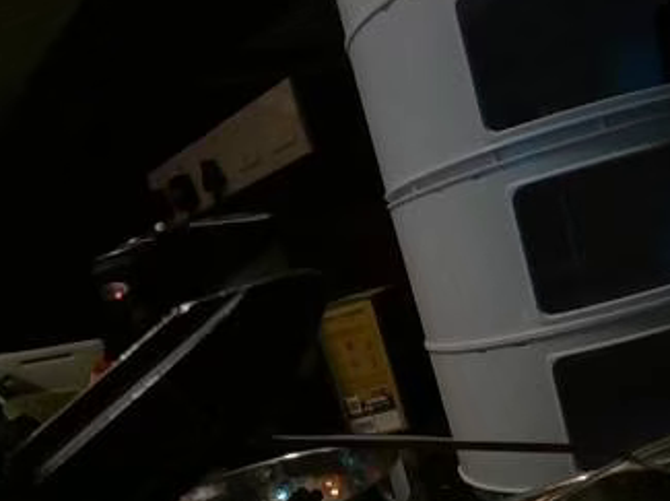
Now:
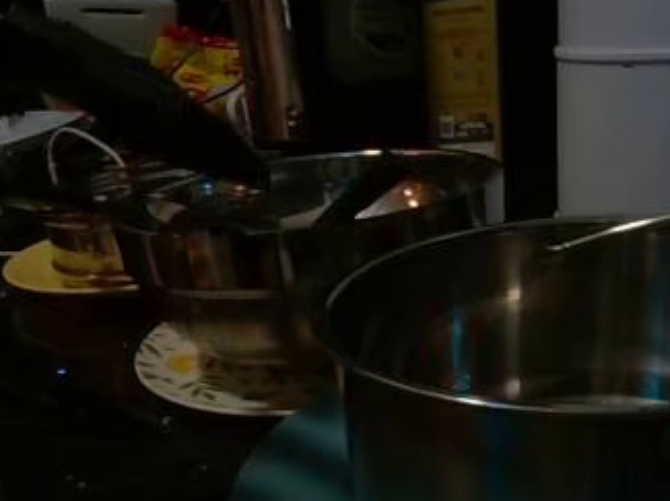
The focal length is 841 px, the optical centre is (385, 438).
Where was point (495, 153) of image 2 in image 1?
[400, 420]
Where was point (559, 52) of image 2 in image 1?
[428, 346]
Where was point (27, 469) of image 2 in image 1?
out of view
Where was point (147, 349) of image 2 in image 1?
out of view
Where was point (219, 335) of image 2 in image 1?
out of view
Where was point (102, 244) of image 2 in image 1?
out of view
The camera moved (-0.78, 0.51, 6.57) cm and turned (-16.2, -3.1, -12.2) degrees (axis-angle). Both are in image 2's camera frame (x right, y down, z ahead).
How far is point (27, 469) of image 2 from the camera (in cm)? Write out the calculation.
Same point in image 1: out of view, so can't triangulate
Estimated depth ≈ 31.1 cm
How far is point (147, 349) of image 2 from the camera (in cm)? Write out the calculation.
Same point in image 1: out of view, so can't triangulate
Estimated depth ≈ 40.5 cm
